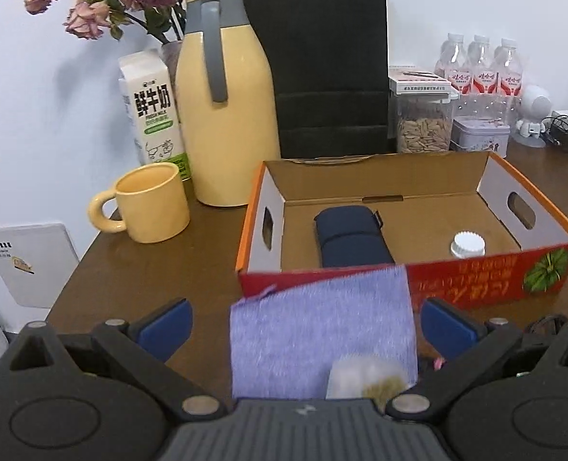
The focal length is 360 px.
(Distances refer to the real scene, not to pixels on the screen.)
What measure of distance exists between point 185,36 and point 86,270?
33.5cm

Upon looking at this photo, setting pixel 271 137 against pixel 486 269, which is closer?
pixel 486 269

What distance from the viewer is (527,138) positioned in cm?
63.5

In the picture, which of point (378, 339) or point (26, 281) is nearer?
point (378, 339)

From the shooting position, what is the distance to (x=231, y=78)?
41.6cm

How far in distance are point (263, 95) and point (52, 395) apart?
452mm

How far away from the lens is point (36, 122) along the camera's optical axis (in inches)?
27.62

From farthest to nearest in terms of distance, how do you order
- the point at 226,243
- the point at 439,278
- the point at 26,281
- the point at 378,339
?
the point at 26,281 → the point at 226,243 → the point at 439,278 → the point at 378,339

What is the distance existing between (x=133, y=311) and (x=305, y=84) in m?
0.434

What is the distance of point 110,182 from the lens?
788mm

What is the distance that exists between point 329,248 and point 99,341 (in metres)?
0.301

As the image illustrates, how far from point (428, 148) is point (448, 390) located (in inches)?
23.48

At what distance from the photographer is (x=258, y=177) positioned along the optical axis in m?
0.424

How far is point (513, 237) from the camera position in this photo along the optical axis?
0.384 meters

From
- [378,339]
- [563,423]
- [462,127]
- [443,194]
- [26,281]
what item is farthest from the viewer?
[26,281]

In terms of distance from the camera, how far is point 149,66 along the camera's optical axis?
1.641 ft

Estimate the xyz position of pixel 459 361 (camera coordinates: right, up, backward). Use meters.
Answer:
(0.041, -0.032, -0.073)

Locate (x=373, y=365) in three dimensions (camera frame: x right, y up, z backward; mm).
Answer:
(47, -72, -177)

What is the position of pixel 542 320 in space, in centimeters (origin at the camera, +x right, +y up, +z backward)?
(23.0, -8.5, -25.4)

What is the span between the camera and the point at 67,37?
1.953ft

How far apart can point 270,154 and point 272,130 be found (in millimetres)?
34

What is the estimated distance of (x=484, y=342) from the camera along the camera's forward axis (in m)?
0.080

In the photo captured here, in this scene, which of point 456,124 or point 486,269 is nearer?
point 486,269
